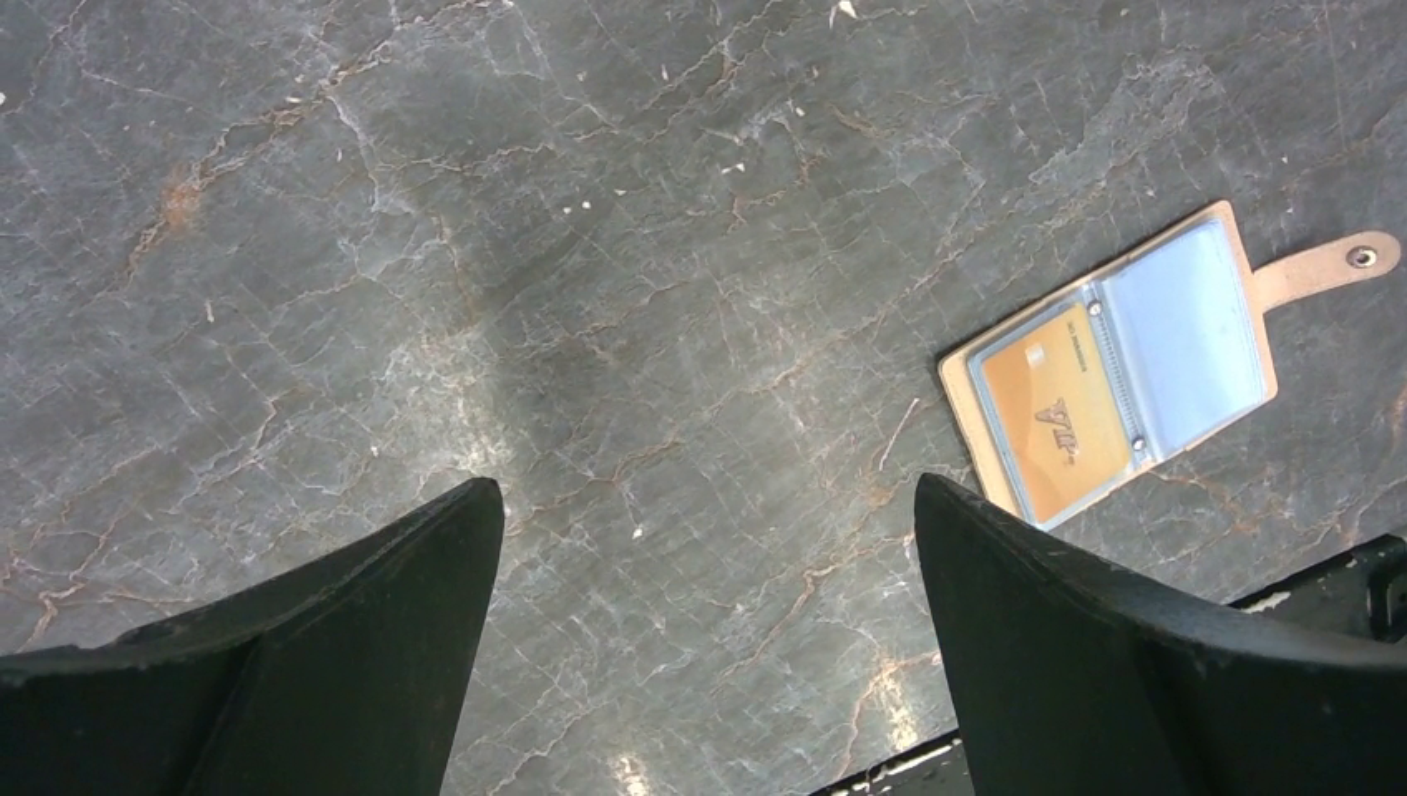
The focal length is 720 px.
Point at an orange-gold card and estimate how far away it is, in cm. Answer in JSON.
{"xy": [1047, 412], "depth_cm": 31.6}
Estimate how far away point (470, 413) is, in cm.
27.5
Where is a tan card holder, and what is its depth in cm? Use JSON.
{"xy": [1120, 365], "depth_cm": 32.1}
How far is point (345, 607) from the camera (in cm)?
8.5
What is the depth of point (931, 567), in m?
0.136
